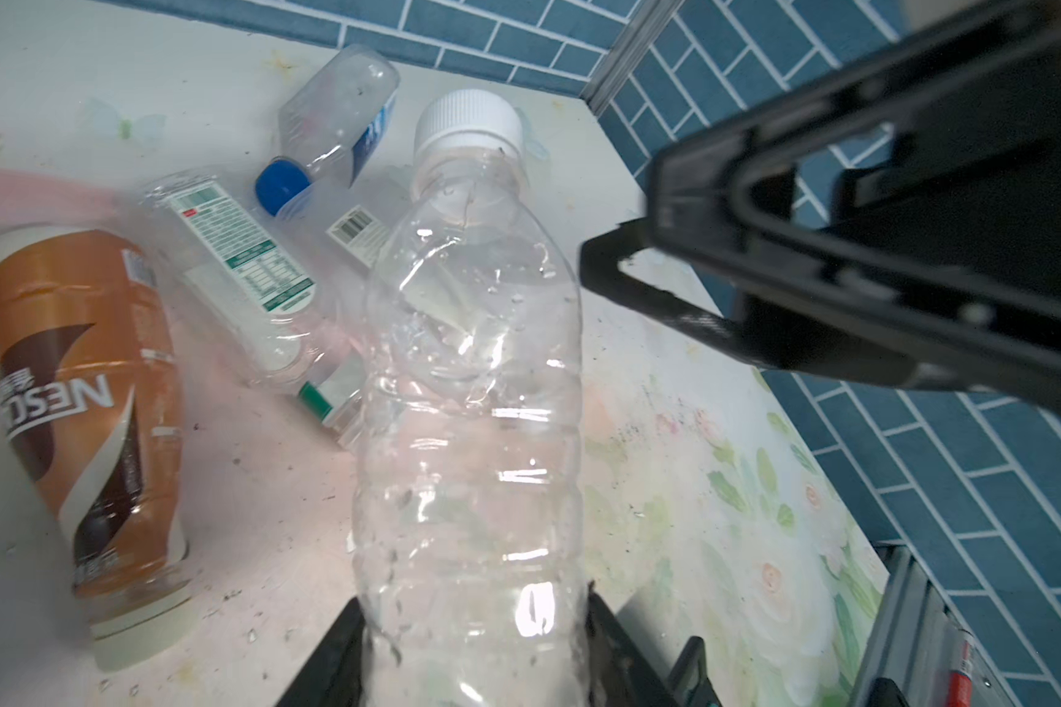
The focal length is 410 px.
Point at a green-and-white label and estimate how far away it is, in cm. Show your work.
Pixel: (272, 279)
Edge pixels: (186, 189), (301, 309)
Size in pixels = sqrt((301 - 186)^2 + (309 - 189)^2) = 166 px
True size ≈ 7.8 cm
Depth = focal length * true size / size in pixels = 410 * 7.8 / 166 = 19.3 cm
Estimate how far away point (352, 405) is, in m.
0.223
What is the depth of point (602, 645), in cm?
7.7
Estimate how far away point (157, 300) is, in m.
0.193
